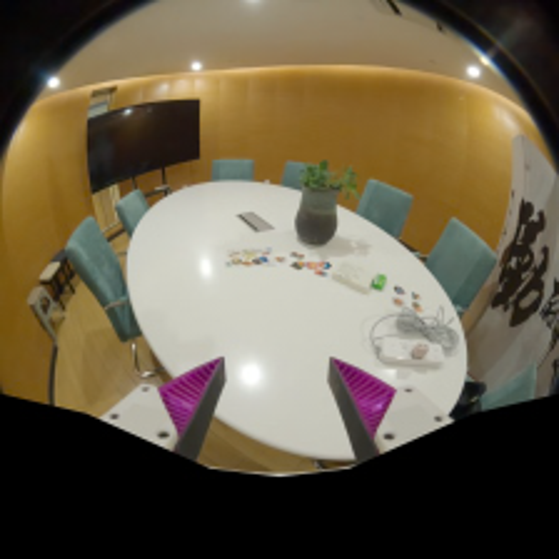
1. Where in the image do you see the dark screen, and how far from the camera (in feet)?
145,131, 6.1 feet
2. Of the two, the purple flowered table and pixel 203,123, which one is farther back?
Not in the image.
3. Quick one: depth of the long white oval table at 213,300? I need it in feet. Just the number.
2.3
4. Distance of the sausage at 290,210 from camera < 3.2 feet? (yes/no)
Not in the image.
